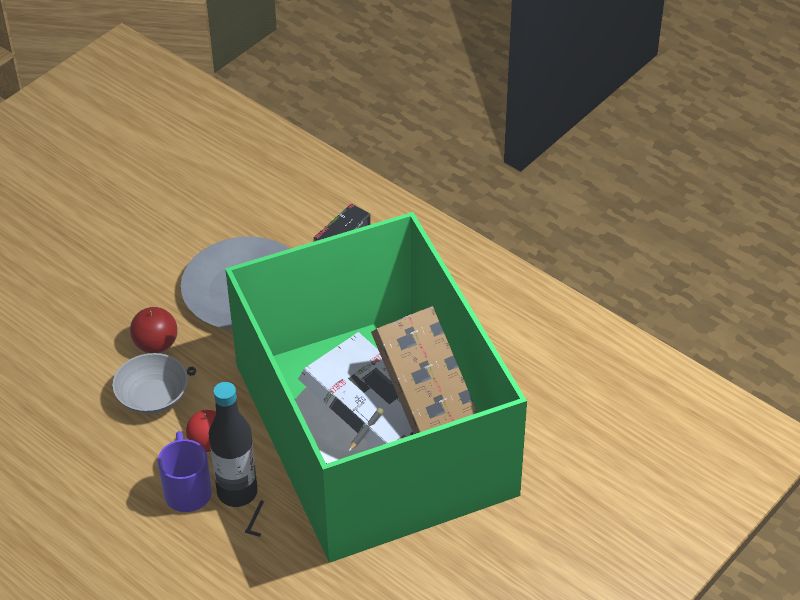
> More than 3.7 m between the camera and pixel [308, 335]?
no
> Please report the distance between the lens and the pencil seen at [366, 428]. Report lengths in m. Just the number.
2.56
> Quick one: depth of pixel [218, 9]? Report lengths in m. Just the number.
4.33
> Along the viewing direction, how far away is the bowl seen at [150, 383]? Report lengths in m. Just the number.
2.74
> I'm checking: the mug seen at [185, 474] further than 1 m from the camera?
yes
> Please compute the straight-line distance between the bottle seen at [232, 450] and the pencil seen at [366, 428]. Report lengths in m. Just the number.
0.20
> For this image, determine the depth of the bottle seen at [232, 450]. Report lengths in m. Just the number.
2.49
